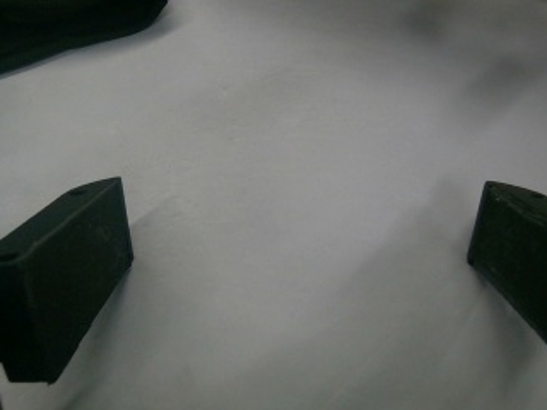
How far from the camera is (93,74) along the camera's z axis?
12.5 centimetres

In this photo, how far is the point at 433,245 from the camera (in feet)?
0.34

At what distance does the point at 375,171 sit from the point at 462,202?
27mm

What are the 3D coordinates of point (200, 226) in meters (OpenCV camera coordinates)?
(-0.020, 0.006, 0.103)

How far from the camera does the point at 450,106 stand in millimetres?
123

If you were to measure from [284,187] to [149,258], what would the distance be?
42mm

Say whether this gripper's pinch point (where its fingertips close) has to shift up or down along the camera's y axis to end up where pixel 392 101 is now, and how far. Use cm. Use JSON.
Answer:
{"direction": "up", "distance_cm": 3.0}

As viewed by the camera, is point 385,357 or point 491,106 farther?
point 491,106

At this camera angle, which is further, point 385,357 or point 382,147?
point 382,147

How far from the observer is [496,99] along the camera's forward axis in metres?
0.12

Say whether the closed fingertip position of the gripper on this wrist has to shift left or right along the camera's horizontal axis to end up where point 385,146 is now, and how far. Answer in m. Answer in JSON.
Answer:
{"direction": "right", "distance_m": 0.029}

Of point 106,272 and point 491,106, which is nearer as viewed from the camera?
point 106,272

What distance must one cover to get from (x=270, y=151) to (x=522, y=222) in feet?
0.22

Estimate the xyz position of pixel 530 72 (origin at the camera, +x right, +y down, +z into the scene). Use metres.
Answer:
(0.091, -0.047, 0.129)

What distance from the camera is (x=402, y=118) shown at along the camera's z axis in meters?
0.12

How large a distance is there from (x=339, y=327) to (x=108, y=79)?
10.7 cm

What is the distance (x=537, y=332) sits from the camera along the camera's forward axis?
7.0 centimetres

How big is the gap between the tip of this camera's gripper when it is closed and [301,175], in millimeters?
6

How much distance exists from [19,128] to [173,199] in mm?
56

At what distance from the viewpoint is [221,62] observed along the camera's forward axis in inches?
5.06

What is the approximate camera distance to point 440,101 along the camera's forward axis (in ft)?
0.41

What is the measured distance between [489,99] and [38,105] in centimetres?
14.9

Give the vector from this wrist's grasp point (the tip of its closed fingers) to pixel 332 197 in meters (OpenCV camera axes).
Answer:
(0.011, 0.002, 0.000)

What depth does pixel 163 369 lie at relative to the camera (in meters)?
0.09

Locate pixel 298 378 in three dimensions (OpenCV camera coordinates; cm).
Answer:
(0.6, 4.1, 8.8)
